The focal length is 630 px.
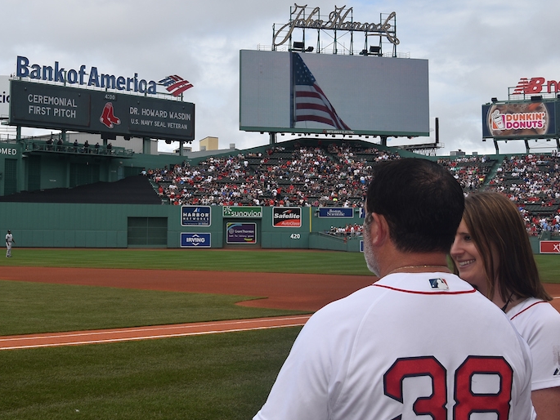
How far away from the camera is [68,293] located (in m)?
18.2

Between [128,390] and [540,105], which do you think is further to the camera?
[540,105]

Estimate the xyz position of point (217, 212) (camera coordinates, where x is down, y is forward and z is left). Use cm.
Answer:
(23, 5135, 506)

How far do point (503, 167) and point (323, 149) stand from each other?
17.2m

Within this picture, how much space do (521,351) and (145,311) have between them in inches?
517

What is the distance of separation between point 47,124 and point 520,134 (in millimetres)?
43275

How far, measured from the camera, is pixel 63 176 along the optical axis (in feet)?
179

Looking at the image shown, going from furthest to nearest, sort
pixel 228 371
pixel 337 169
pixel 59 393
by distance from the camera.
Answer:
pixel 337 169 → pixel 228 371 → pixel 59 393

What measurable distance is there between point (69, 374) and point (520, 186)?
5305cm

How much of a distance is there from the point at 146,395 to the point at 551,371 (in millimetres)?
5092

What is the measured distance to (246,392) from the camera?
721 cm

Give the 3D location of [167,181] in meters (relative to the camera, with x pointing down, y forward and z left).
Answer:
(-2.51, 56.10, 10.03)

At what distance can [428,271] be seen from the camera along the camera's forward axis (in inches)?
86.4

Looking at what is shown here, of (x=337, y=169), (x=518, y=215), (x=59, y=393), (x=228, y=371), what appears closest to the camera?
(x=518, y=215)

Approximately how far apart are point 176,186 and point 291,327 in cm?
4398

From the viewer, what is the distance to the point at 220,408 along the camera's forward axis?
6.56 meters

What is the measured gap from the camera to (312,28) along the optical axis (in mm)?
62548

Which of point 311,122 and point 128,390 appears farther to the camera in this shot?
point 311,122

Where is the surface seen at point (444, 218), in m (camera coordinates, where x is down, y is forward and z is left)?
(0.03, 2.27, -0.59)

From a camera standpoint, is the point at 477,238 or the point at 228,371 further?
the point at 228,371

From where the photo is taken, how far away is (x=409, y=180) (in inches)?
89.2

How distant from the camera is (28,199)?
1957 inches

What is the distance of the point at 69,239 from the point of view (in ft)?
159
